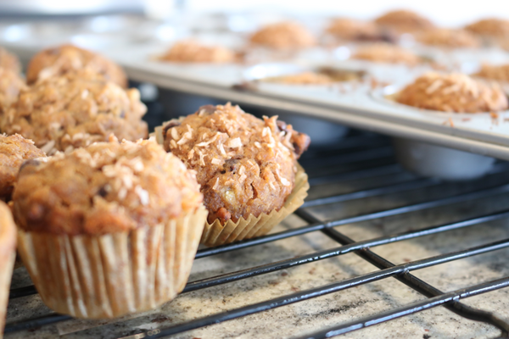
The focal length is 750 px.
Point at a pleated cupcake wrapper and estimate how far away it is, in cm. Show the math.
Location: (113, 268)
Edge pixels: (31, 278), (194, 254)
Span in pixels = sqrt((194 - 31)^2 + (278 - 254)^2) = 165 px
Physical span: about 6.2 cm
Depth = focal length * physical span / span in pixels = 750 * 6.2 / 165 = 28.2 cm
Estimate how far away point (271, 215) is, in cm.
34.2
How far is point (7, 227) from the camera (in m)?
0.26
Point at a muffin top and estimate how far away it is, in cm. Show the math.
Location: (104, 190)
Edge pixels: (13, 198), (194, 181)
Span in pixels = sqrt((194 - 13)^2 + (198 - 181)^2) = 182 px
Physical span: about 6.7 cm
Depth = focal length * physical span / span in pixels = 750 * 6.7 / 182 = 27.6 cm
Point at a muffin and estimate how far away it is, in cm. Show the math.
Location: (108, 227)
Edge pixels: (18, 246), (203, 208)
Span in pixels = sqrt((203 - 18)^2 + (246 - 208)^2) = 189 px
Physical span: about 7.0 cm
Depth = focal length * physical span / span in pixels = 750 * 7.0 / 189 = 27.8 cm
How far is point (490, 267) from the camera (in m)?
0.37
